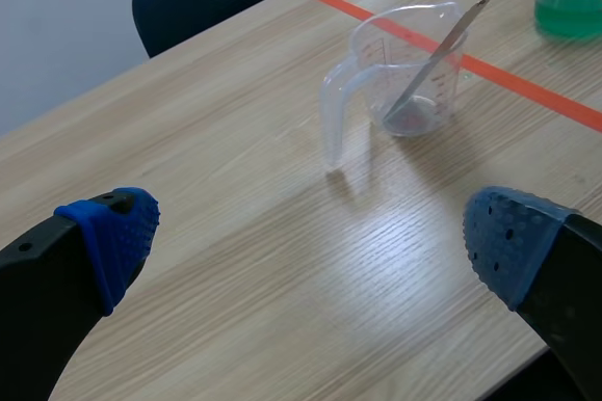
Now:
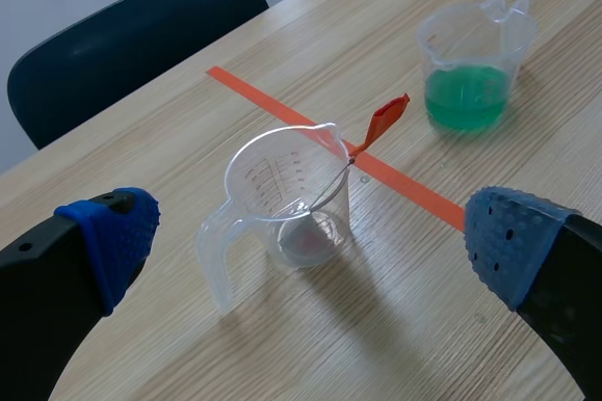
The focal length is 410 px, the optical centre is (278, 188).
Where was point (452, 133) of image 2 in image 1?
[561, 40]
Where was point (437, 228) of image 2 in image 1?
[539, 112]
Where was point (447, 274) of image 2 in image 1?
[548, 147]
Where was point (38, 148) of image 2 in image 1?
[150, 56]
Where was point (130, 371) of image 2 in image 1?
[245, 207]
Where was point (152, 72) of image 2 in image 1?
[256, 0]
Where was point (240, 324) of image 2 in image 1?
[345, 178]
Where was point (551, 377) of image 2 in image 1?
out of view
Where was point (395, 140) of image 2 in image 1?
[500, 46]
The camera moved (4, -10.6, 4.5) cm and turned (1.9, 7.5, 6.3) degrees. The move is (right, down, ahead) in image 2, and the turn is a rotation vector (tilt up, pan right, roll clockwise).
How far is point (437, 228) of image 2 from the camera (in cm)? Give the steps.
In image 1: (539, 112)
Lens distortion: small
With the camera's turn undone = (539, 112) rotated by (-1.9, -7.5, -6.3) degrees = (460, 107)
Disparity in y = 107 - 228 = -121 px
Pixels from centre = 107 - 188 = -81 px
Depth = (focal length * move down - pixels from centre * move ahead) / disparity = (410 * (-10.6) - (-81) * 4.5) / (-121) = (-4346 - (-364.5)) / (-121) = -3981.5 / (-121) = 32.9 cm
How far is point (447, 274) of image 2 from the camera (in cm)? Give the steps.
In image 1: (548, 147)
Lens distortion: small
With the camera's turn undone = (548, 147) rotated by (-1.9, -7.5, -6.3) degrees = (471, 139)
Disparity in y = 139 - 274 = -135 px
Pixels from centre = 139 - 188 = -49 px
Depth = (focal length * move down - pixels from centre * move ahead) / disparity = (410 * (-10.6) - (-49) * 4.5) / (-135) = (-4346 - (-220.5)) / (-135) = -4125.5 / (-135) = 30.6 cm
